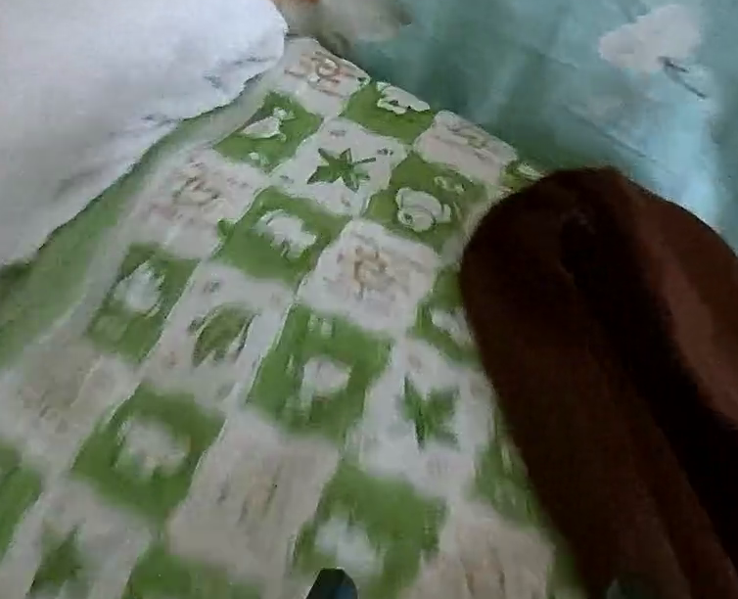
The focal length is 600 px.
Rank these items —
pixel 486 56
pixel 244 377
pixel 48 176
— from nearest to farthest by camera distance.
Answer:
pixel 48 176, pixel 244 377, pixel 486 56

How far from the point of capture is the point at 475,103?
0.28m

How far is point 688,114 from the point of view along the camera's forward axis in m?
0.24

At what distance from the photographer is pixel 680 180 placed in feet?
0.84

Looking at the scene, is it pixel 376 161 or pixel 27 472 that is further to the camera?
pixel 376 161

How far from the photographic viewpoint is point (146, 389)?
21.8 centimetres

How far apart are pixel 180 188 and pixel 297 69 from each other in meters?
0.08

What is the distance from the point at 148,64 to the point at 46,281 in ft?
0.30

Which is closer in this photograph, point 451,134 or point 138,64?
point 138,64

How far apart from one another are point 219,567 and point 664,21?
273 millimetres

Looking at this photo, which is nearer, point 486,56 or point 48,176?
point 48,176

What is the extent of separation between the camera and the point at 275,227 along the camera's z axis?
0.26 metres

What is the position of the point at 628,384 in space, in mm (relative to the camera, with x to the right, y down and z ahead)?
(102, 31, 221)

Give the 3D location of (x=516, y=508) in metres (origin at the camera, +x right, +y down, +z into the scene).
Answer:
(0.055, 0.079, 0.214)

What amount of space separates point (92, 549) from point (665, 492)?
21.2 centimetres

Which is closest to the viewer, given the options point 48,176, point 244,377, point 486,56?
point 48,176

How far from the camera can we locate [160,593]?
17.3 cm

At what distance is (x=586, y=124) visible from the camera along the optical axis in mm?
262

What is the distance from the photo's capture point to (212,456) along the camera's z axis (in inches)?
8.12

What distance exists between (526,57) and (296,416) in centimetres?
18.5

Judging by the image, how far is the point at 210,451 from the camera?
0.21 m

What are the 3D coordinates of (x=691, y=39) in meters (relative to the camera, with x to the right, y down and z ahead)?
(0.129, -0.120, 0.217)

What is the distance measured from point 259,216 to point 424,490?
13.6 centimetres
